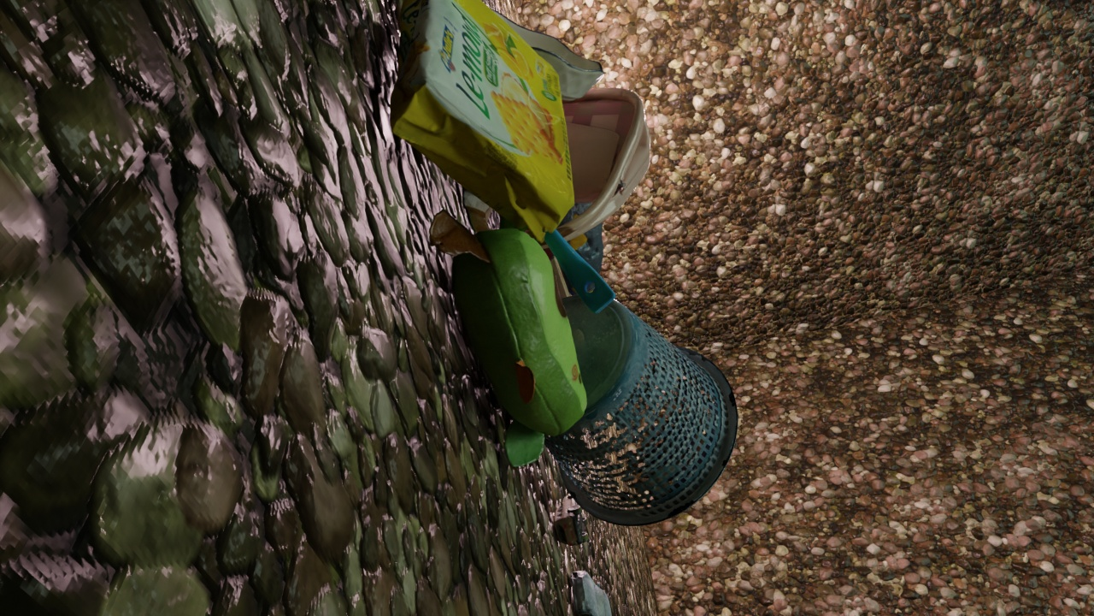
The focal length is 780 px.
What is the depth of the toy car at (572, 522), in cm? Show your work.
Endpoints: (566, 495), (574, 545)
Actual span ≈ 6.0 cm
Span in the image = sqrt((574 - 566)^2 + (545 - 495)^2) = 51 px
Depth = focal length * actual span / span in the image = 780 * 6.0 / 51 = 91.8 cm
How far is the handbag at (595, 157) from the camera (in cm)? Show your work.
Endpoints: (478, 230), (628, 90)
Actual span ≈ 22.5 cm
Span in the image = sqrt((628 - 478)^2 + (230 - 90)^2) = 205 px
Depth = focal length * actual span / span in the image = 780 * 22.5 / 205 = 85.6 cm
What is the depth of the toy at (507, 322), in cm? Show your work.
Endpoints: (442, 211), (532, 462)
Actual span ≈ 22.7 cm
Span in the image = sqrt((532 - 442)^2 + (462 - 211)^2) = 267 px
Depth = focal length * actual span / span in the image = 780 * 22.7 / 267 = 66.3 cm
